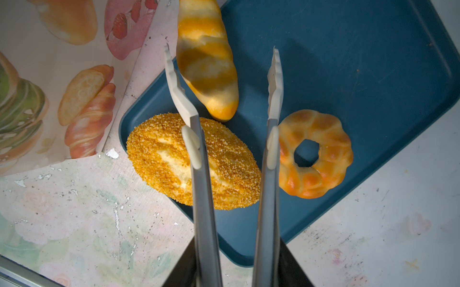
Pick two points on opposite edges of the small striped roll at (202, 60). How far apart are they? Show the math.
Real span ≈ 5.8 cm
Opposite edges: (178, 66), (232, 53)
Apparent span = sqrt((232 - 178)^2 + (66 - 53)^2) = 56 px
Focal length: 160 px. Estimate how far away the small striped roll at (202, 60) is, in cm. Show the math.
Distance = focal length * real span / apparent span = 160 * 5.8 / 56 = 16.6 cm
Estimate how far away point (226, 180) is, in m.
0.164
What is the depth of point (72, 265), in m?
0.253
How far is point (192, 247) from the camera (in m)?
0.086
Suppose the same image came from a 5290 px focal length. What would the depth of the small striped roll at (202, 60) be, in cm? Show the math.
Distance = focal length * real span / apparent span = 5290 * 5.8 / 56 = 547.9 cm
